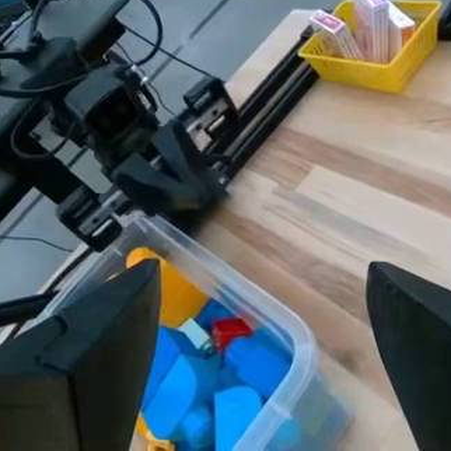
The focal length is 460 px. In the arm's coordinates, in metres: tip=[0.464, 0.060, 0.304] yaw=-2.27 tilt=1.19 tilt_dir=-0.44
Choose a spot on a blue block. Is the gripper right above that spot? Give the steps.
Blue block: at (237, 401)
Spot straight below the gripper: below the picture
Offset right in the picture ≈ -0.136 m
Offset up in the picture ≈ 0.061 m
Picture right, in the arm's axes = (cos(yaw), sin(yaw)) = (cos(-2.27), sin(-2.27)) = (-0.644, -0.765)
Picture up, in the arm's axes = (-sin(yaw), cos(yaw)) = (0.765, -0.644)
Move = offset right * picture right + offset up * picture up = -0.136 * (-0.644, -0.765) + 0.061 * (0.765, -0.644) = (0.134, 0.065) m
New position = tip + move = (0.464, 0.060) + (0.134, 0.065) = (0.598, 0.125) m
Length of the move = sqrt(0.134^2 + 0.065^2) = 0.149 m
Lined up (within 0.02 m)? 0.149 >= 0.02, so no
